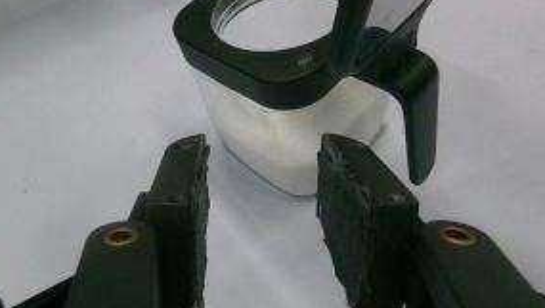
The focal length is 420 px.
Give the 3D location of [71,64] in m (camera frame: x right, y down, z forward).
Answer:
(-0.153, -0.068, 0.301)

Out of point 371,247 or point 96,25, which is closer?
point 371,247

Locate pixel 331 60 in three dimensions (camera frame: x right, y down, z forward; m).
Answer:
(0.015, -0.024, 0.106)

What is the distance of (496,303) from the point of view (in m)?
0.06

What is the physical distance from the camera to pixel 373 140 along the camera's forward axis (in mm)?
217

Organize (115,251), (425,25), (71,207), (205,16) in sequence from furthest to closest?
1. (425,25)
2. (71,207)
3. (205,16)
4. (115,251)

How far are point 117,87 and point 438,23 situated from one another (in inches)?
8.26

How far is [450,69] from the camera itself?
238 millimetres

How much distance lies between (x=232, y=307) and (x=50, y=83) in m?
0.22

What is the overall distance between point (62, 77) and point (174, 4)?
0.343 feet

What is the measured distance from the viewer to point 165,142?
0.780 ft

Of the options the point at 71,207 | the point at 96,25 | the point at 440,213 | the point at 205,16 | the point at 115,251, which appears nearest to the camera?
the point at 115,251

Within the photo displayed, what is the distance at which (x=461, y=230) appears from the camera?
74 millimetres

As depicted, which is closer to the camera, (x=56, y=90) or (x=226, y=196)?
(x=226, y=196)

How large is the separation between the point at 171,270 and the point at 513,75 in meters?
0.22

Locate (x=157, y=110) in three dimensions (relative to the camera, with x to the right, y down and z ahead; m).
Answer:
(-0.073, -0.028, 0.256)

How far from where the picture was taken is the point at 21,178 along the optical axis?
0.783ft

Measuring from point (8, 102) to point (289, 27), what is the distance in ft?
0.72

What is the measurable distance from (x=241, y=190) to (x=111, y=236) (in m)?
0.14

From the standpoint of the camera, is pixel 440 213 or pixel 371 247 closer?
pixel 371 247

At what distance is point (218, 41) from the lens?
0.15m

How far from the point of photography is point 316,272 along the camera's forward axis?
18.1cm

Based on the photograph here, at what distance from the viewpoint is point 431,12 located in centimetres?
26.9
